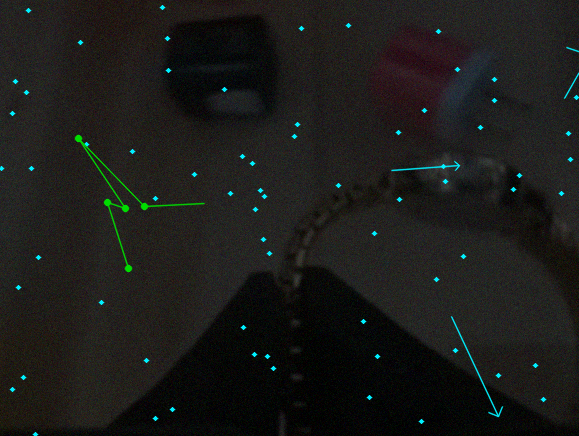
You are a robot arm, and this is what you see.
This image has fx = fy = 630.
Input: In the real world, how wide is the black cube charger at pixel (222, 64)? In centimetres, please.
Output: 4.3 cm
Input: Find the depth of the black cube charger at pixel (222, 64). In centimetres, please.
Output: 23.7 cm
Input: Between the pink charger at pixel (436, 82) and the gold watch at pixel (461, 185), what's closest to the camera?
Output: the gold watch
